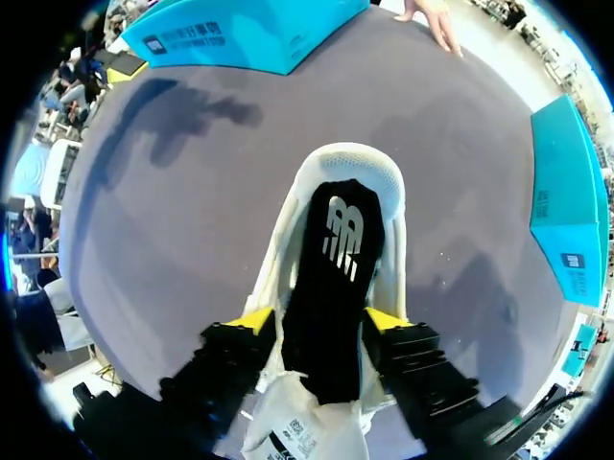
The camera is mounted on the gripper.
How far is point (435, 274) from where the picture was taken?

185 millimetres

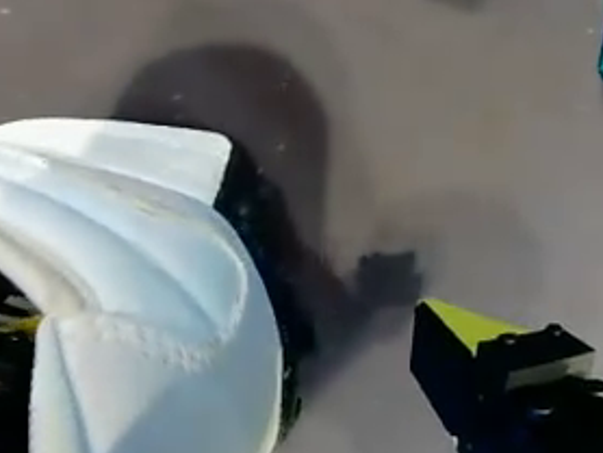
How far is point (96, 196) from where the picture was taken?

88 millimetres

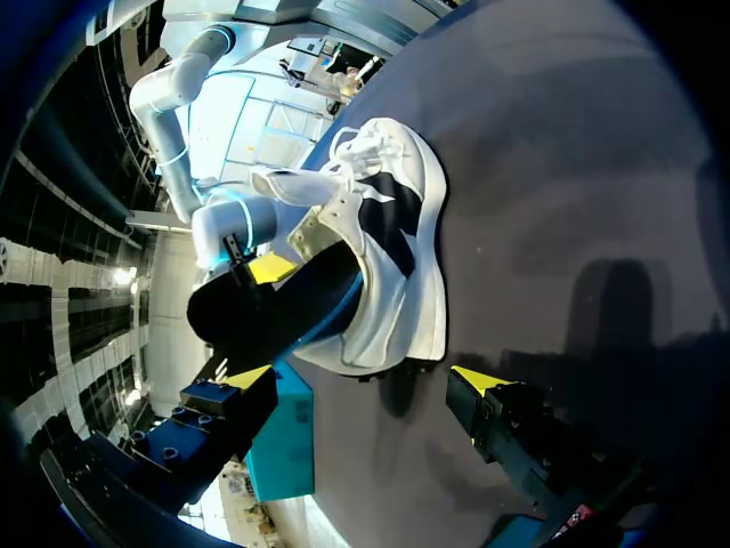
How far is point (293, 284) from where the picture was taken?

174 millimetres

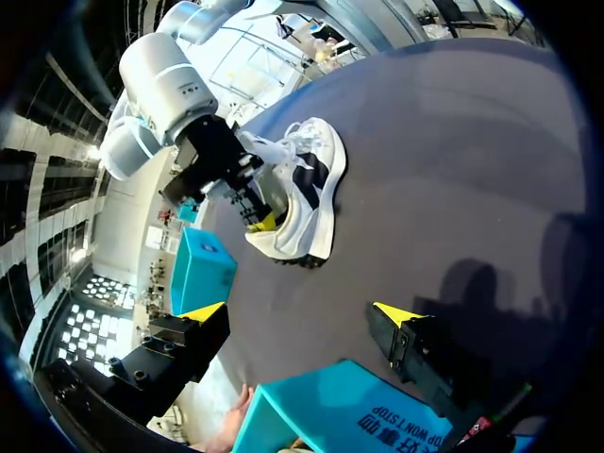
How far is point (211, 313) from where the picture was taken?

86 millimetres

